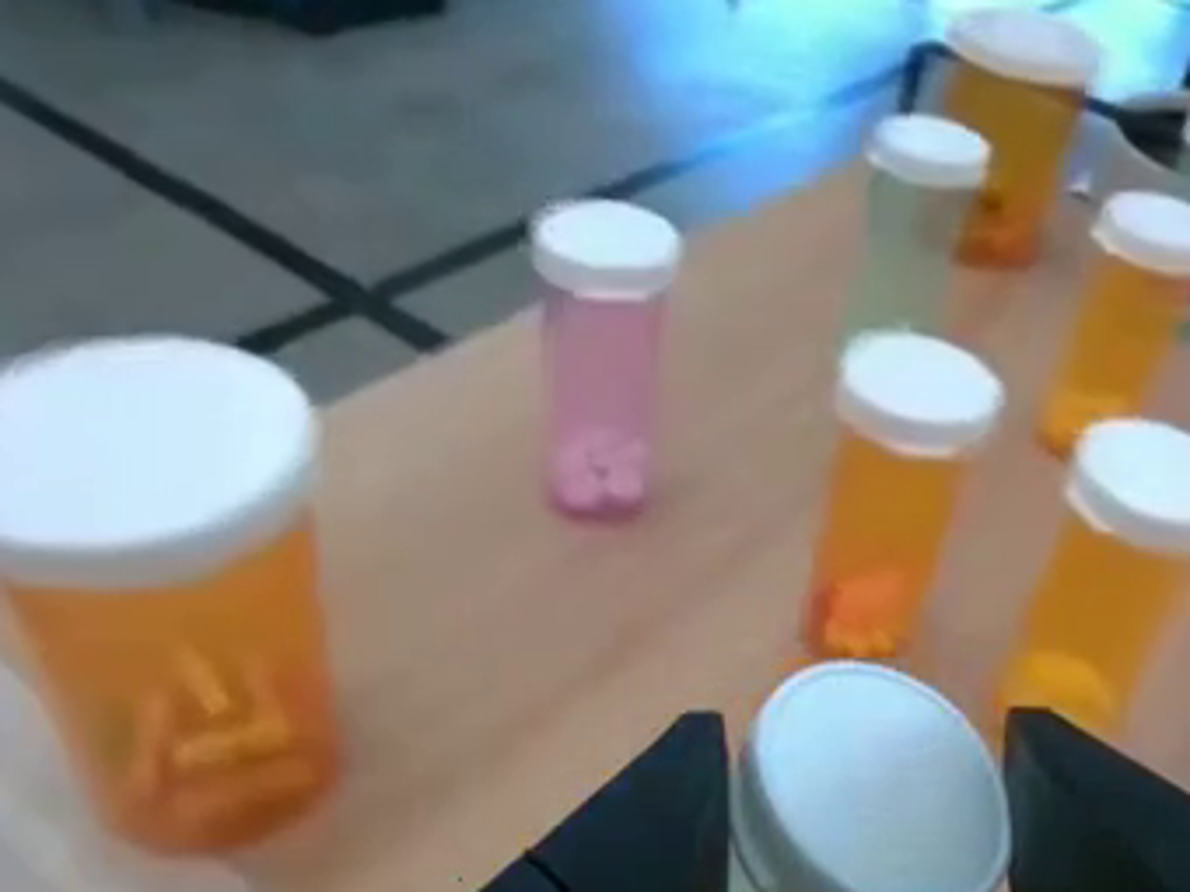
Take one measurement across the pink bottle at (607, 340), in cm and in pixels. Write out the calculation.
True size ≈ 6.6 cm
Edge pixels: (607, 201), (607, 519)
Apparent size = 519 − 201 = 318 px
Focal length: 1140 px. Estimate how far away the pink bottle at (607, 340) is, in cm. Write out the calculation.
Depth = focal length × true size / apparent size = 1140 × 6.6 / 318 = 23.7 cm
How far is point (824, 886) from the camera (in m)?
0.093
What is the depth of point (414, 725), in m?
0.198
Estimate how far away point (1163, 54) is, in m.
3.417
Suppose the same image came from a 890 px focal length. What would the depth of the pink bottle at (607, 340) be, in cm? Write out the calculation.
Depth = focal length × true size / apparent size = 890 × 6.6 / 318 = 18.5 cm
